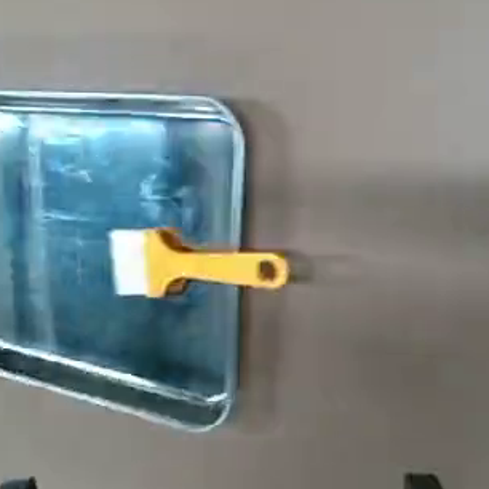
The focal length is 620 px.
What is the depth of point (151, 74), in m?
0.38
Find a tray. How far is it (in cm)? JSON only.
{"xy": [29, 174], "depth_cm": 43.8}
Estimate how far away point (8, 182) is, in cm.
44.8
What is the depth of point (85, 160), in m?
0.41
